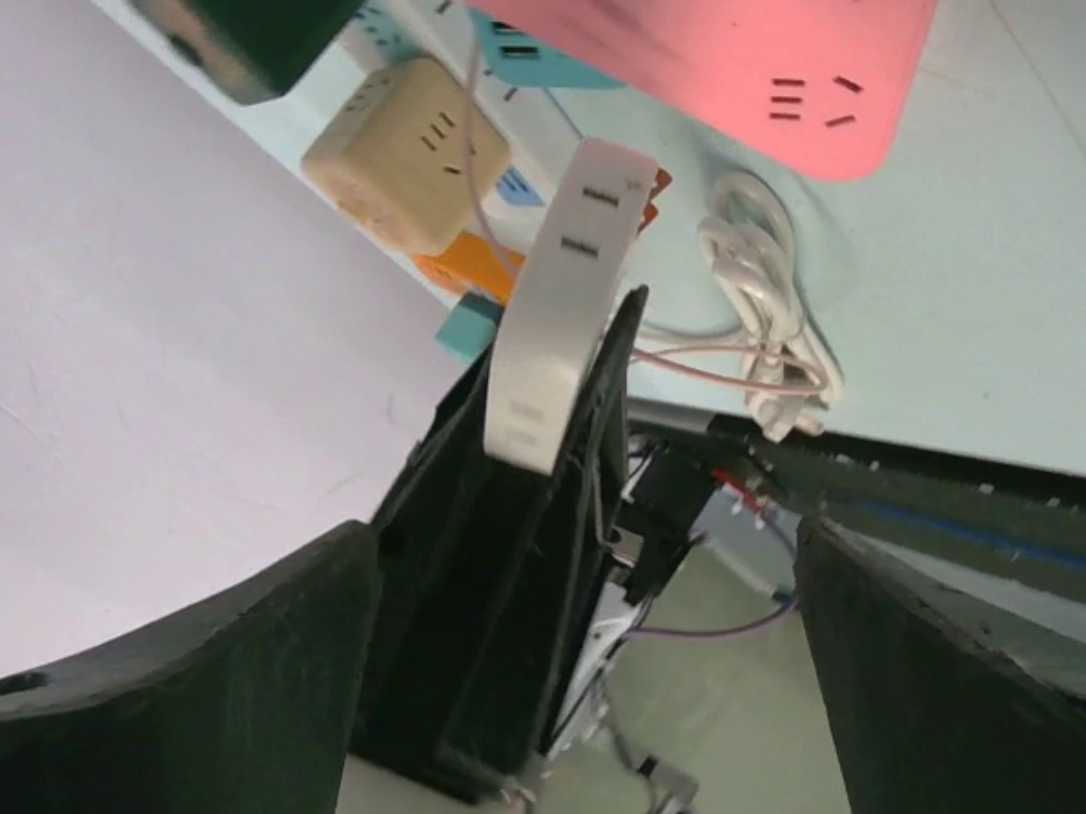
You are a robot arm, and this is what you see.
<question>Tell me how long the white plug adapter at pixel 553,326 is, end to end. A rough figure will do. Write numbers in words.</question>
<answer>Seventy-four millimetres</answer>
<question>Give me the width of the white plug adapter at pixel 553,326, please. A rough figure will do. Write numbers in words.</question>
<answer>Eighteen millimetres</answer>
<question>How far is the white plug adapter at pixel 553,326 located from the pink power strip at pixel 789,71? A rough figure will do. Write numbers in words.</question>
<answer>One hundred millimetres</answer>
